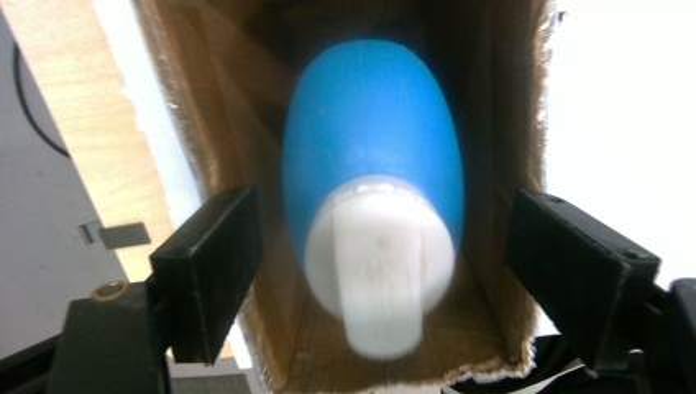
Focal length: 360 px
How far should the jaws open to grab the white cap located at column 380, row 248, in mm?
About 32mm.
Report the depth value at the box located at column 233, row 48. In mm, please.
About 135mm.
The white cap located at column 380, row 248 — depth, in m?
About 0.070m.
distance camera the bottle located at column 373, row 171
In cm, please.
About 8.6cm.
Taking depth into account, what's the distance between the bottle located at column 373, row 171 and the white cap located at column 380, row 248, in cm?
About 2.3cm.
